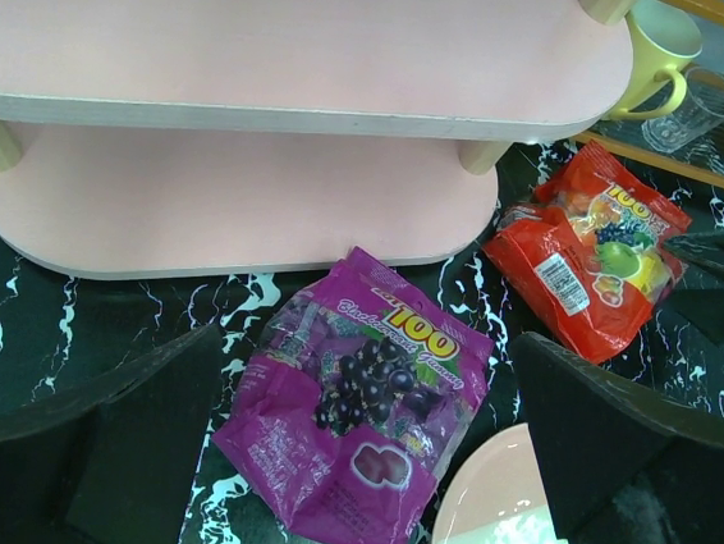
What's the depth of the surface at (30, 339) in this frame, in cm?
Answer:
~32.2cm.
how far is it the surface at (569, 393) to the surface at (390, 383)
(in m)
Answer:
~0.194m.
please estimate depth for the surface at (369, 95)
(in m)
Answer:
~0.219m.
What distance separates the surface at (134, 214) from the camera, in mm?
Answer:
~344mm.
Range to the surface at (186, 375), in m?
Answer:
~0.117m.
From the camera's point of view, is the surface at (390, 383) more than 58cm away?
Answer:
No.
